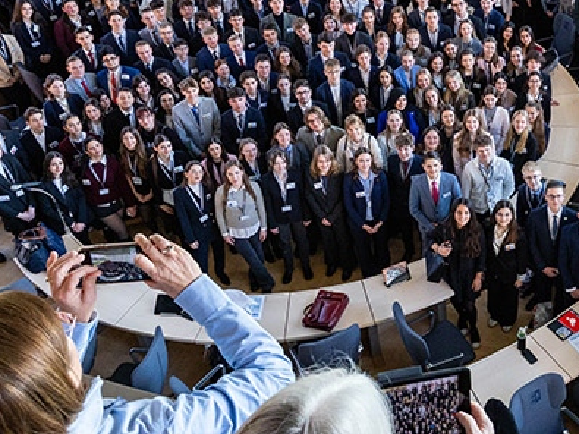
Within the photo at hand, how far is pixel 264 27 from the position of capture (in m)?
9.03

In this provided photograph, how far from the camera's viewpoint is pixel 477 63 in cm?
749

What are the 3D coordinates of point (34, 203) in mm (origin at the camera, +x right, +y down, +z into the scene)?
(-2150, -204, 7849)

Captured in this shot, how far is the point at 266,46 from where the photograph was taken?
9.18 m

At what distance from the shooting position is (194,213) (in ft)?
23.9

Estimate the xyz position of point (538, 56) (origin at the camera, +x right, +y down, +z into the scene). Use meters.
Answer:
(2.69, -1.72, 7.69)

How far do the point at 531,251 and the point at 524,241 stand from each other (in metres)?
0.11

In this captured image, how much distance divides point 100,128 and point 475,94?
12.2ft

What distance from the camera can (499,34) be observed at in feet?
28.7

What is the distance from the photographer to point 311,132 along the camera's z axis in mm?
7384

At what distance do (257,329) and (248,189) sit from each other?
16.1 feet

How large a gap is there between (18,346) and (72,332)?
67 cm

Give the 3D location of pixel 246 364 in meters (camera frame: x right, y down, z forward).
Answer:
(-0.07, 0.36, 2.07)

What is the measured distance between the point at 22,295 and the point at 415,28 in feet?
24.1

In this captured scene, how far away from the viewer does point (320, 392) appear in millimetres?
1328

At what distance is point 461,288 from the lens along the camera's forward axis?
20.4 ft

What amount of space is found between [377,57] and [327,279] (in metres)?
2.34

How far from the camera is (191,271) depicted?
2194 mm
